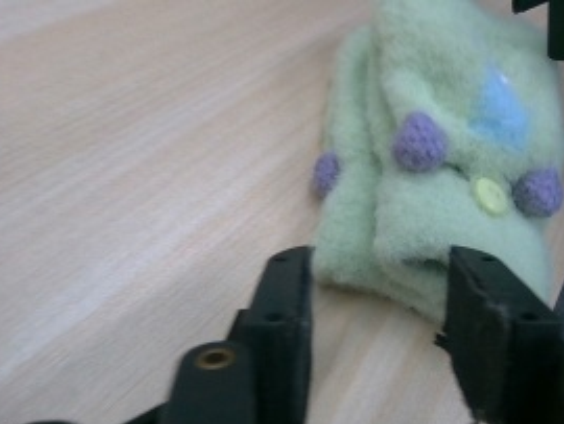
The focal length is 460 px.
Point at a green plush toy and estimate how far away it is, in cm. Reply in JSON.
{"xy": [441, 161], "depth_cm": 13.1}
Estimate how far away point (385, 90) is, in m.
0.145
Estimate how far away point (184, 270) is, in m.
0.124
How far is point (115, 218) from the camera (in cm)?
12.3
